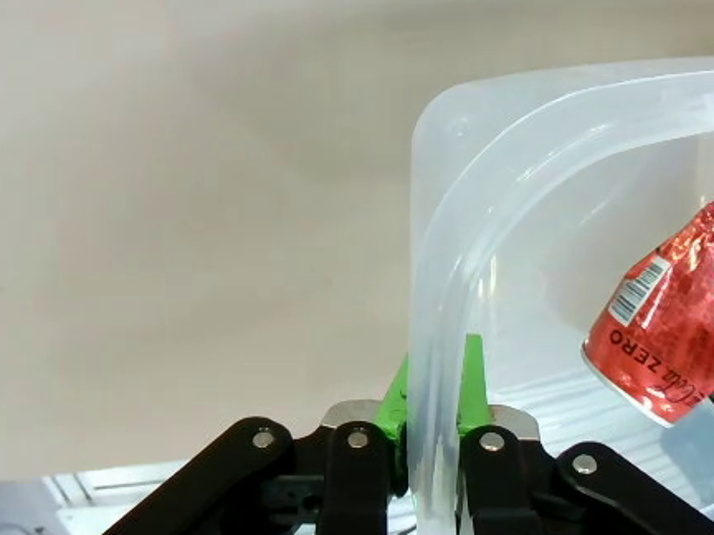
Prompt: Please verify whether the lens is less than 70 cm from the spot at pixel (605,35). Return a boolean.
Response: True

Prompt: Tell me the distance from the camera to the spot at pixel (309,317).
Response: 36.7 cm.

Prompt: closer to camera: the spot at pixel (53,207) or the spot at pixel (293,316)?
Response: The spot at pixel (53,207).

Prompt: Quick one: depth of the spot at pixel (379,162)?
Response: 33.0 cm.

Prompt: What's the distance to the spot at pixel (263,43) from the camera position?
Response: 29.3 cm.

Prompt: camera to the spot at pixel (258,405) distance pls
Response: 39.3 cm.

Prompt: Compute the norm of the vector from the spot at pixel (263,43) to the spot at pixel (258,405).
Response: 23.1 cm.

